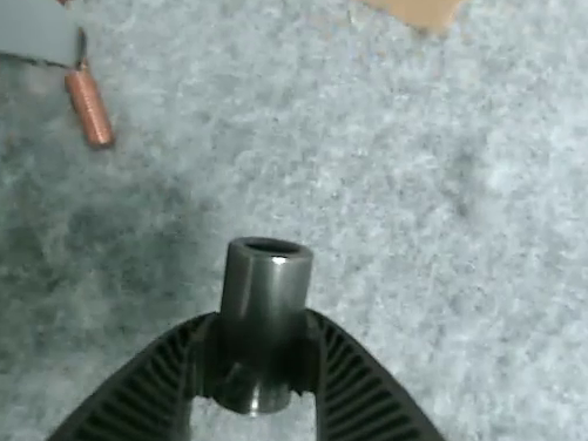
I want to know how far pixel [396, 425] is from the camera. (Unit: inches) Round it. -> 3
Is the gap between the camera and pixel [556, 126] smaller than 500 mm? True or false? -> true
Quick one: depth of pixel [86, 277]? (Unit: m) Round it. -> 0.17
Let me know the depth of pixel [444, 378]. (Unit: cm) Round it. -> 18
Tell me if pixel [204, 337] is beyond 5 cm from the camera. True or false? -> true
